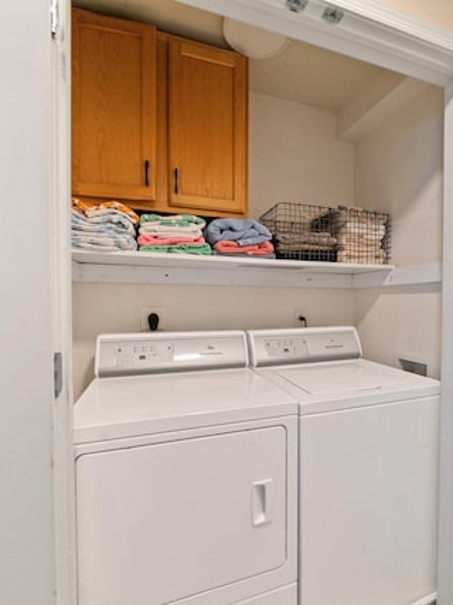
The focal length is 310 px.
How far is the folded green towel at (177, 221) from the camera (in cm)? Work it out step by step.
Edges: (139, 219), (205, 221)
True span ≈ 31.0 cm
Span in the image = √((205 - 139)² + (221 - 219)²) = 66 px
Depth = focal length × true span / span in the image = 310 × 31.0 / 66 = 145.6 cm
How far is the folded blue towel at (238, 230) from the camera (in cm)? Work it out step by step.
Edges: (205, 231), (271, 233)
True span ≈ 32.8 cm
Span in the image = √((271 - 205)² + (233 - 231)²) = 66 px
Depth = focal length × true span / span in the image = 310 × 32.8 / 66 = 154.1 cm
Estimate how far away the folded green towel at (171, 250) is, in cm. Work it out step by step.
Edges: (140, 251), (211, 248)
True span ≈ 33.5 cm
Span in the image = √((211 - 140)² + (251 - 248)²) = 71 px
Depth = focal length × true span / span in the image = 310 × 33.5 / 71 = 146.3 cm
